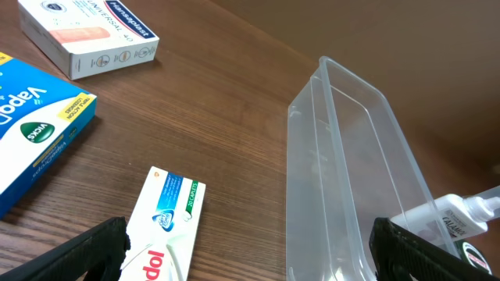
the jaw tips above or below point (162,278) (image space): above
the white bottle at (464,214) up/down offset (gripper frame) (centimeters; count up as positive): -14
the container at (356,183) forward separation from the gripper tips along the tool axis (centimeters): 23
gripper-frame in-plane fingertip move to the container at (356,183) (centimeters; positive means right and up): [15, -14]
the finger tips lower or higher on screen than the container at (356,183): lower
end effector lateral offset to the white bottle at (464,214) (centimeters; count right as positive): 26
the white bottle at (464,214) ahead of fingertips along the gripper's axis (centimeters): 16
